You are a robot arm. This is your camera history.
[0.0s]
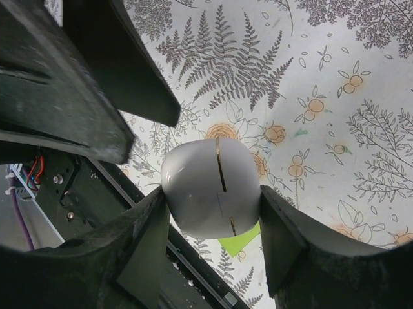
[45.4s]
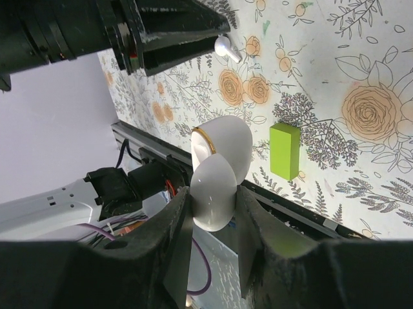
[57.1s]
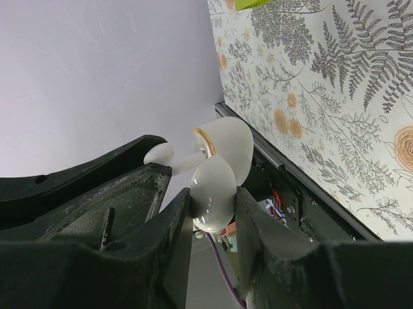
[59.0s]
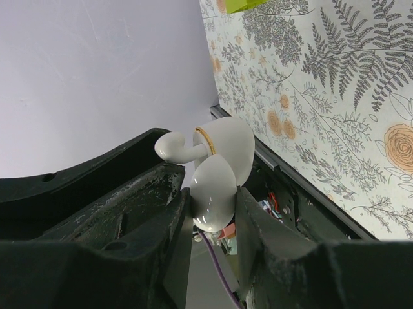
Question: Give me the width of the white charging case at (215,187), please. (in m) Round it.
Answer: around 0.02 m

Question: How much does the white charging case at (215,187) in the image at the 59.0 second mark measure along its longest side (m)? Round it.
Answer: around 0.04 m

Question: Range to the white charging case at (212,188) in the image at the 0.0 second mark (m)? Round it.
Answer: around 0.12 m

